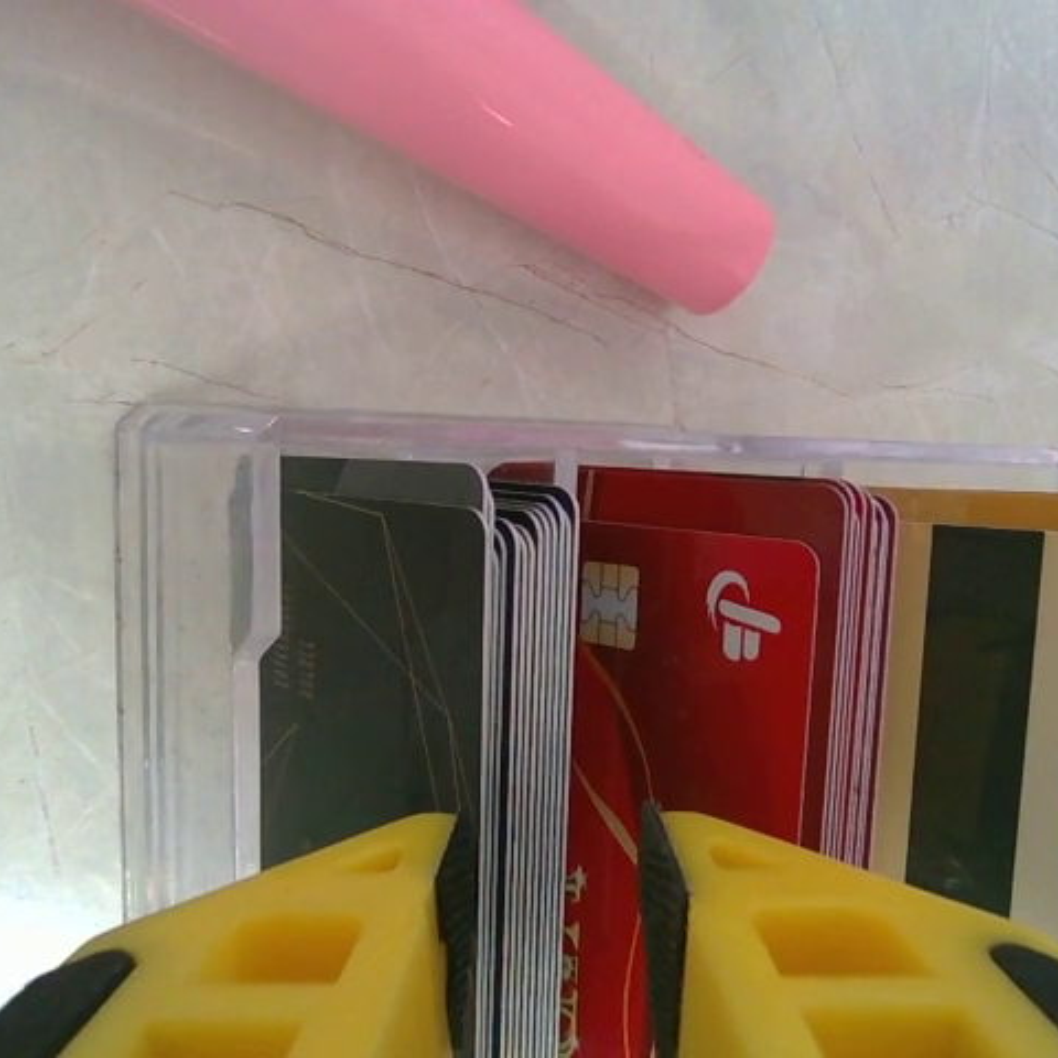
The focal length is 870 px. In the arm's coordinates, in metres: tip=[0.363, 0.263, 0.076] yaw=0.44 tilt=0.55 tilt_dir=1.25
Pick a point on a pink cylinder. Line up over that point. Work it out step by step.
Pink cylinder: pixel (468, 87)
Where the gripper would land: (556, 858)
Offset right in the picture: about 0.002 m
Offset up in the picture: about 0.094 m
Picture right, in the arm's axes = (cos(yaw), sin(yaw)) = (cos(0.44), sin(0.44)) = (0.905, 0.426)
Picture up, in the arm's axes = (-sin(yaw), cos(yaw)) = (-0.426, 0.905)
Move = offset right * picture right + offset up * picture up = 0.002 * (0.905, 0.426) + 0.094 * (-0.426, 0.905) = (-0.038, 0.086) m
Goal = tip + move = (0.363, 0.263) + (-0.038, 0.086) = (0.325, 0.349) m
Distance to move = sqrt((-0.038)^2 + 0.086^2) = 0.094 m
Lined up already (within 0.02 m)? 0.094 >= 0.02, so no
